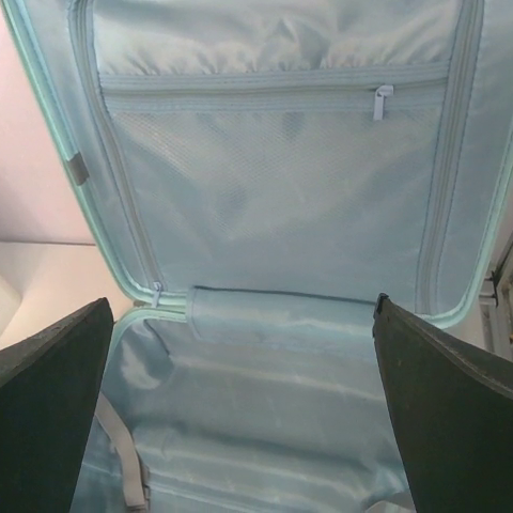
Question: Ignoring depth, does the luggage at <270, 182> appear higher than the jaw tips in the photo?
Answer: yes

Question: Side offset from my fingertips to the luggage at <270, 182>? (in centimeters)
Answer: right 2.7 cm

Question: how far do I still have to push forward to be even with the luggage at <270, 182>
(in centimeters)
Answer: 26.5 cm

